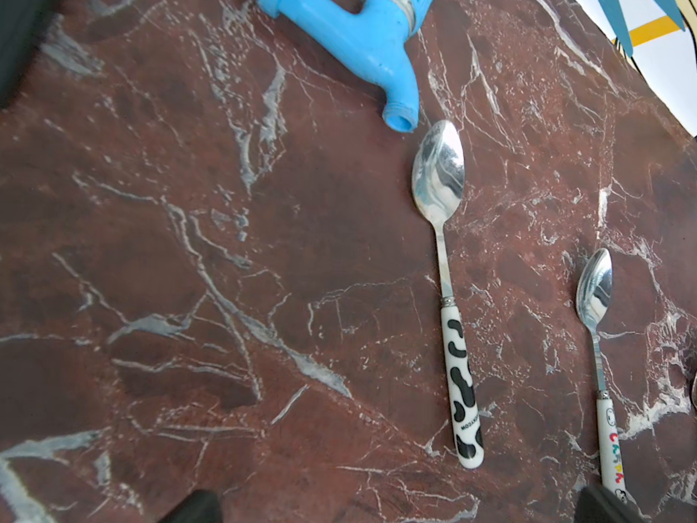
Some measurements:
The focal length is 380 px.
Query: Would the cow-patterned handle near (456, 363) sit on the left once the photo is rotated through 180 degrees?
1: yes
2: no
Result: 1
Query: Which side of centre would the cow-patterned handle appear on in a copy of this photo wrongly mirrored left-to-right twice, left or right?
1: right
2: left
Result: 1
